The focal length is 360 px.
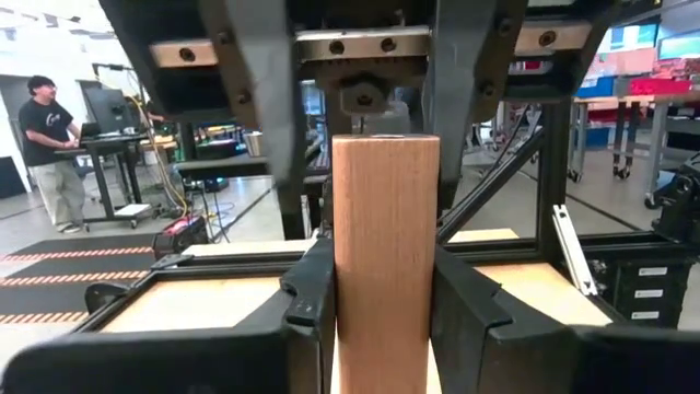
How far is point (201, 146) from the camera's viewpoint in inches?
49.83

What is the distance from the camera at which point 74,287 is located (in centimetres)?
253.7

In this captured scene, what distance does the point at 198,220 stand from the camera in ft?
8.979

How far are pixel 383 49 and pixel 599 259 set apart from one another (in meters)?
0.666

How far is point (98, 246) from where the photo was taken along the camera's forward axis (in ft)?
10.895

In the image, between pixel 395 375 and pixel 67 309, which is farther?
pixel 67 309

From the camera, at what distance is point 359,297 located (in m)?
0.089

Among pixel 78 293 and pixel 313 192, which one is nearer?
pixel 313 192

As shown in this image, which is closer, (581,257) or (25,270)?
(581,257)

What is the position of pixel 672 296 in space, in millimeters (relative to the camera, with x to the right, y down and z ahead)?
(559, 167, 613)

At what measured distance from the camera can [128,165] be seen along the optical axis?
3982mm

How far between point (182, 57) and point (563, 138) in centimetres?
59.4

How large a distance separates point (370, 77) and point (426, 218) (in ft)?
0.278

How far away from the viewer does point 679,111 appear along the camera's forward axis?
311.3 centimetres

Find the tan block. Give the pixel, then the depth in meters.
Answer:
(383, 219), 0.087 meters

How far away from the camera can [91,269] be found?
2.813 meters

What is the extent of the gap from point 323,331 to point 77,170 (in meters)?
4.792

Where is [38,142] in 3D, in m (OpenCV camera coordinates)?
(-3.068, -0.562, 3.418)

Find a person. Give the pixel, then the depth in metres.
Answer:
[49,138], 3.449 metres
